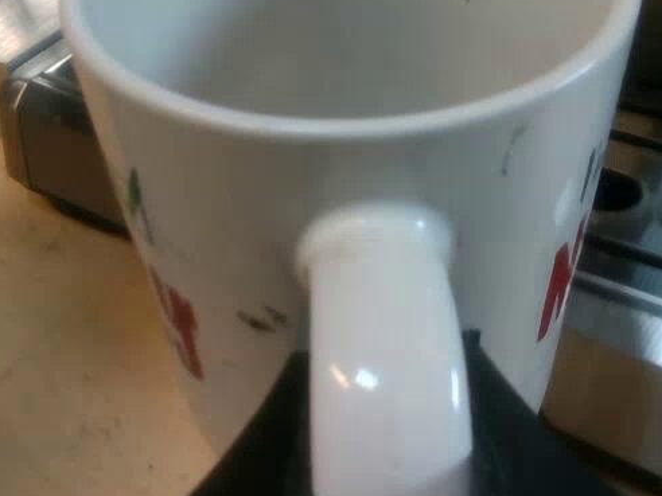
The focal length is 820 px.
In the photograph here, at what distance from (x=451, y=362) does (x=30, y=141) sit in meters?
0.273

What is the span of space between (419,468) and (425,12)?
119mm

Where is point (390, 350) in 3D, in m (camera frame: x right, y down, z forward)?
(0.007, 0.012, 0.094)

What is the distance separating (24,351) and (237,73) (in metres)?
0.183

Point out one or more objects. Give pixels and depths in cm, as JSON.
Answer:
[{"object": "table", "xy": [26, 342], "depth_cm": 31.6}]

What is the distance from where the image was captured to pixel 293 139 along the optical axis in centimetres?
10.2

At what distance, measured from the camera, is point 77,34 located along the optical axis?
121 mm

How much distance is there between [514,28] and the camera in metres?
0.163

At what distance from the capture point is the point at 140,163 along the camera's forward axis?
0.119 metres

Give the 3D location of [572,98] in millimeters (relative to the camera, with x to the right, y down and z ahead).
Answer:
(33, -21, 112)

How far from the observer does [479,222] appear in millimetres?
118

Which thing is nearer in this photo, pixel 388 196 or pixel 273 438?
pixel 273 438

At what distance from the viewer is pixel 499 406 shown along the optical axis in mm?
89

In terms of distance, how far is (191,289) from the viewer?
132mm

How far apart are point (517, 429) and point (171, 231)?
2.48 inches

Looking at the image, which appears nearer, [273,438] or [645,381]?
[273,438]

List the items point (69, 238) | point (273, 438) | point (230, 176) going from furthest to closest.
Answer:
point (69, 238) > point (230, 176) > point (273, 438)

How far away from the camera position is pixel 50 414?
291 millimetres
